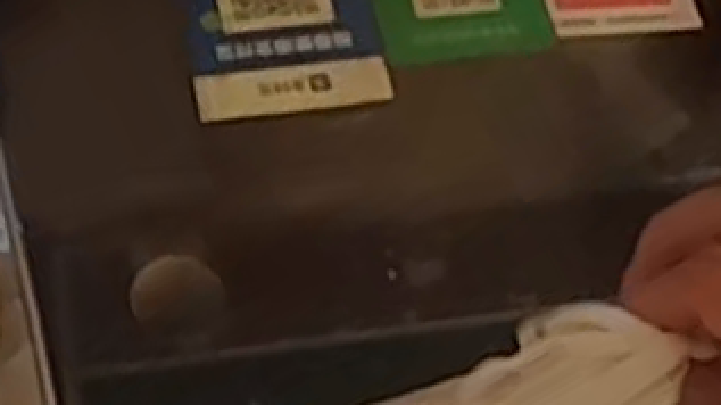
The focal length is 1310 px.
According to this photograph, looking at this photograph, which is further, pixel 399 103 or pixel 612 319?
pixel 399 103

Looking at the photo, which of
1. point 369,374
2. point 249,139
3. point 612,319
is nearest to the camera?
point 612,319

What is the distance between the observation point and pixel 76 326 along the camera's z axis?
0.731m

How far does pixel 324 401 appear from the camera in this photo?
2.387 feet

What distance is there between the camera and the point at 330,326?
0.757 m

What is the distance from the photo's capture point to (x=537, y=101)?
0.882m

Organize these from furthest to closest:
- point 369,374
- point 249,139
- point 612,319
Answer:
point 249,139 → point 369,374 → point 612,319

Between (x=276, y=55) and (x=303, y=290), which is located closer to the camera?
(x=303, y=290)

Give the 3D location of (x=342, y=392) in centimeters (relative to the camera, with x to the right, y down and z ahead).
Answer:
(-1.0, 10.5, 73.1)

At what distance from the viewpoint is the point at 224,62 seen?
2.793 feet

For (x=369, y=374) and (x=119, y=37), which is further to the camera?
(x=119, y=37)

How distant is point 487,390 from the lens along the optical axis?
38.9cm

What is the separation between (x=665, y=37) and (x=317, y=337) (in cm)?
33.8

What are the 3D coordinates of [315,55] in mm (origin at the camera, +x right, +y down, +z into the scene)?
(-30, -97, 864)

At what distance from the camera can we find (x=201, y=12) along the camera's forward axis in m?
0.872

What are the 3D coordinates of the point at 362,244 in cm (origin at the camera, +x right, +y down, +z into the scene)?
(0.1, 2.5, 78.9)

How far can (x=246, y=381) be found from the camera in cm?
72.9

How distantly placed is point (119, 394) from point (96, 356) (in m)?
0.027

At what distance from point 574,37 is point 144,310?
0.347 m

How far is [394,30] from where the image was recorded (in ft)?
2.891

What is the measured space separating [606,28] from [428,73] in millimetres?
128

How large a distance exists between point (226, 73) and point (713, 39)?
1.103 feet

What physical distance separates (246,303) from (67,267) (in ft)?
0.350
